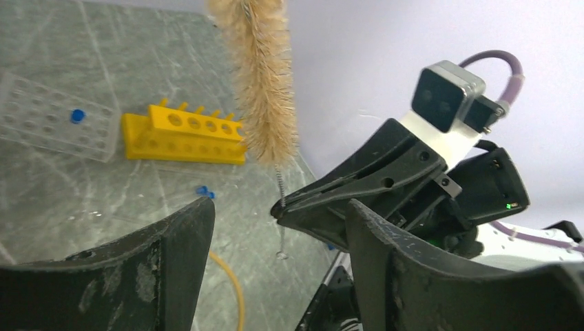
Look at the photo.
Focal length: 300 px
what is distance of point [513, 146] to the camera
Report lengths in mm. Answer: Looks like 629 mm.
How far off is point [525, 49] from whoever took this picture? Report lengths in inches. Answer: Looks like 22.3 in.
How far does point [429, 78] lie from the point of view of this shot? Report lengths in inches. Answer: Its depth is about 8.8 in.
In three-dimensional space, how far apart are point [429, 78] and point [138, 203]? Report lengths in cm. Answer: About 41.5 cm apart.
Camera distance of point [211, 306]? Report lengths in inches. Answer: It's roughly 17.8 in from the lens.
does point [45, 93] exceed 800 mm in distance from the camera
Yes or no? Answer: No.
